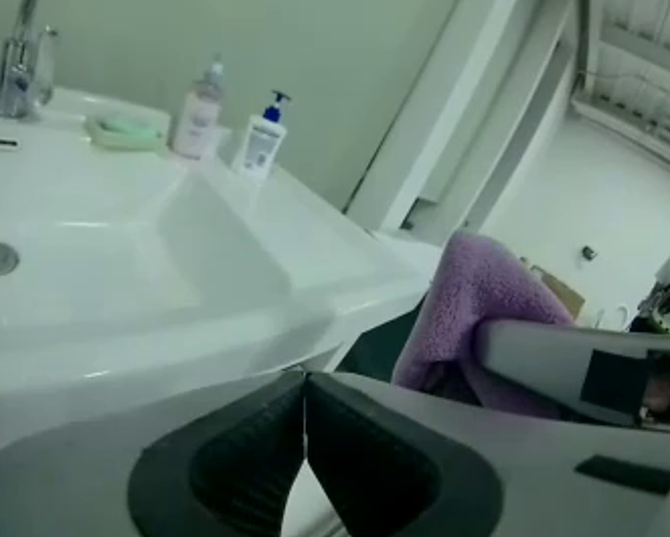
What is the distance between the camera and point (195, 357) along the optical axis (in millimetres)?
168

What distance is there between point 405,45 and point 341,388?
1348 millimetres

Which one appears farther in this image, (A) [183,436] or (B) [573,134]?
(B) [573,134]

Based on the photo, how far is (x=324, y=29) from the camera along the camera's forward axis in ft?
2.494

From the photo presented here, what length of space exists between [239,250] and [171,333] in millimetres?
224

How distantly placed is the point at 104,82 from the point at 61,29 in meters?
0.149

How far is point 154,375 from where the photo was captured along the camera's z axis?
15.1 centimetres

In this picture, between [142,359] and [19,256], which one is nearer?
[142,359]

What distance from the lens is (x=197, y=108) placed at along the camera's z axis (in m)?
0.439

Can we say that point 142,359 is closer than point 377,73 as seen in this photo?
Yes

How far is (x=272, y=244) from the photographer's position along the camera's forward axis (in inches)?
14.90

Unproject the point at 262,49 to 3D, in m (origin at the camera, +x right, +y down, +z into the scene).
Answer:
(-0.190, -0.594, 0.686)

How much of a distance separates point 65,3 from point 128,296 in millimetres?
597

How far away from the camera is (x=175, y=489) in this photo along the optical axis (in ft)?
0.153

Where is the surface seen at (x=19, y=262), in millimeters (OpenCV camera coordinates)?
(-400, 8, 276)

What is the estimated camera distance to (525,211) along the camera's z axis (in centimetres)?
367.8

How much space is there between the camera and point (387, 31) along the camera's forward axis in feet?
3.021
